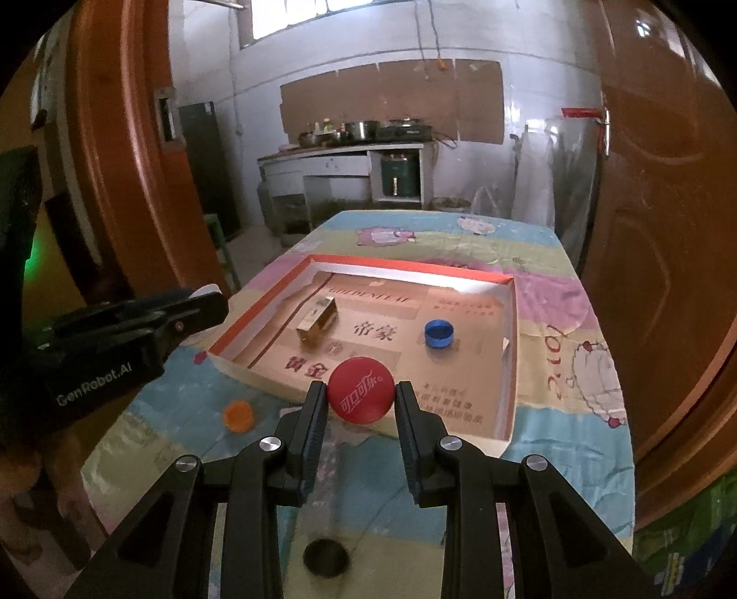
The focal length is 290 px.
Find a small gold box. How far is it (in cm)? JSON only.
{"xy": [317, 320], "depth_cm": 31.6}
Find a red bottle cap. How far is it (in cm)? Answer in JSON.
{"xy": [360, 390], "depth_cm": 11.4}
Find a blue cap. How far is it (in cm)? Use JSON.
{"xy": [439, 333], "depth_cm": 28.1}
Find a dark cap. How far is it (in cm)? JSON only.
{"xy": [325, 558], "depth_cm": 13.4}
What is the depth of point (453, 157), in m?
1.77
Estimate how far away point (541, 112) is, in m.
1.31
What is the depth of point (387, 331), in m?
0.31
